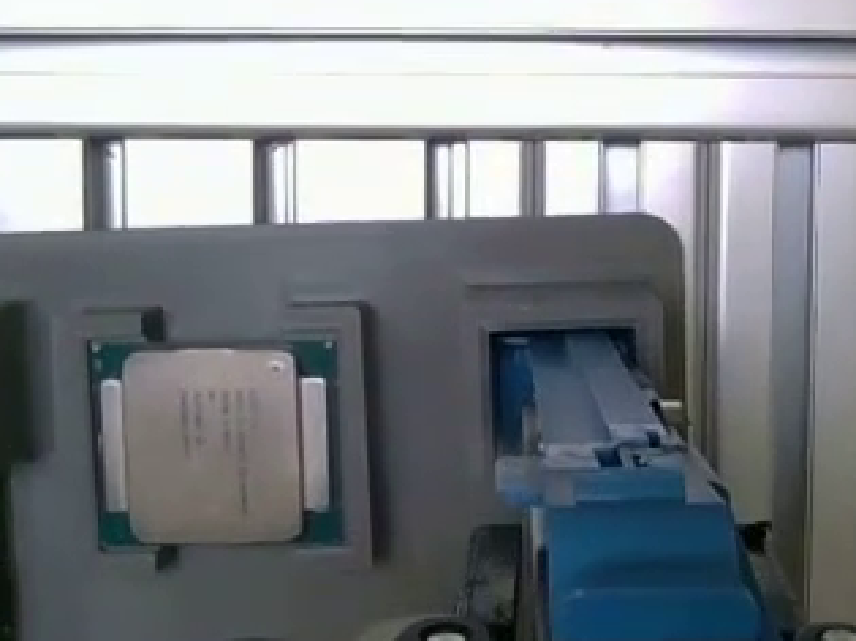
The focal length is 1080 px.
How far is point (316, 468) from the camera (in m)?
0.231
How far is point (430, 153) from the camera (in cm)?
25.0
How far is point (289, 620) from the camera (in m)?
0.242
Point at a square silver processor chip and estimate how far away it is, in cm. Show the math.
Position in the image: (210, 414)
Edge pixels: (213, 349), (213, 541)
Span in pixels = 541 − 349 = 192 px
Real span ≈ 4.3 cm
Depth = focal length × real span ÷ span in pixels = 1080 × 4.3 ÷ 192 = 24.2 cm
